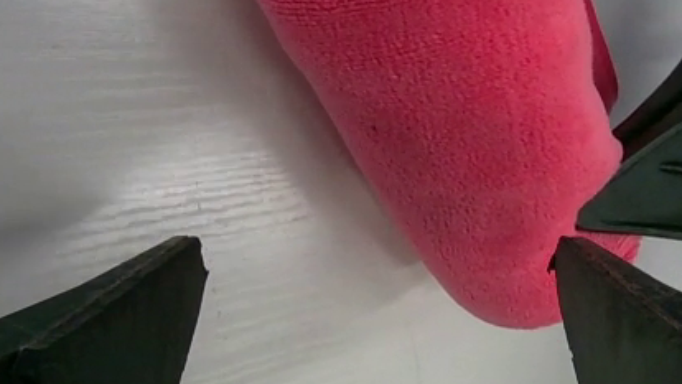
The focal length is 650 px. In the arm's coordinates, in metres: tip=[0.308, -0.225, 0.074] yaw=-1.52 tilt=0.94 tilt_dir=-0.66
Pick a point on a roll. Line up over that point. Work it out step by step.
Roll: pixel (440, 51)
Where the gripper would land: (251, 197)
Offset right in the image ≈ 0.017 m
Offset up in the image ≈ 0.043 m
Image right, in the arm's axes = (cos(yaw), sin(yaw)) = (cos(-1.52), sin(-1.52)) = (0.051, -0.999)
Image up, in the arm's axes = (-sin(yaw), cos(yaw)) = (0.999, 0.051)
Move = offset right × image right + offset up × image up = 0.017 × (0.051, -0.999) + 0.043 × (0.999, 0.051) = (0.044, -0.015) m
Goal = tip + move = (0.308, -0.225) + (0.044, -0.015) = (0.352, -0.240) m
Distance to move = √(0.044² + (-0.015)²) = 0.046 m
Lined up before moving (within 0.02 m)? 0.046 ≥ 0.02, so no
